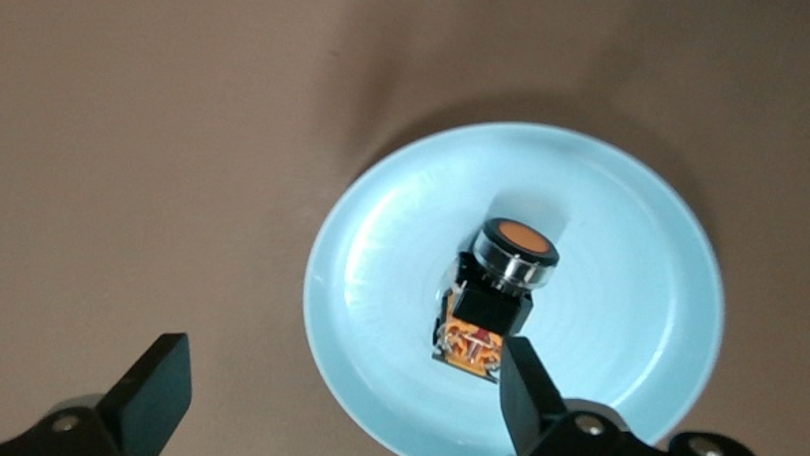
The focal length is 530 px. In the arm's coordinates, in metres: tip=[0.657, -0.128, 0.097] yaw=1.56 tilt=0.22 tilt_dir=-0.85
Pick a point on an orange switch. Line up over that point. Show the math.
Orange switch: at (496, 296)
Where the gripper would land: (387, 253)
Offset right in the image ≈ 0.050 m
Offset up in the image ≈ -0.006 m
Image right, in the arm's axes = (cos(yaw), sin(yaw)) = (cos(1.56), sin(1.56)) = (0.011, 1.000)
Image up, in the arm's axes = (-sin(yaw), cos(yaw)) = (-1.000, 0.011)
Move = offset right × image right + offset up × image up = 0.050 × (0.011, 1.000) + (-0.006) × (-1.000, 0.011) = (0.007, 0.050) m
Target = tip + move = (0.657, -0.128) + (0.007, 0.050) = (0.664, -0.078) m
Length of the move = √(0.007² + 0.050²) = 0.050 m
Lined up before the move (within 0.02 m)? 0.050 ≥ 0.02, so no
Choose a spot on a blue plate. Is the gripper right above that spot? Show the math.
Blue plate: at (375, 285)
Where the gripper would land: (387, 253)
Offset right in the image ≈ -0.007 m
Offset up in the image ≈ -0.017 m
Image right, in the arm's axes = (cos(yaw), sin(yaw)) = (cos(1.56), sin(1.56)) = (0.011, 1.000)
Image up, in the arm's axes = (-sin(yaw), cos(yaw)) = (-1.000, 0.011)
Move = offset right × image right + offset up × image up = -0.007 × (0.011, 1.000) + (-0.017) × (-1.000, 0.011) = (0.017, -0.007) m
Target = tip + move = (0.657, -0.128) + (0.017, -0.007) = (0.674, -0.135) m
Length of the move = √(0.017² + (-0.007)²) = 0.018 m
Lined up (within 0.02 m)? 0.018 < 0.02, so yes
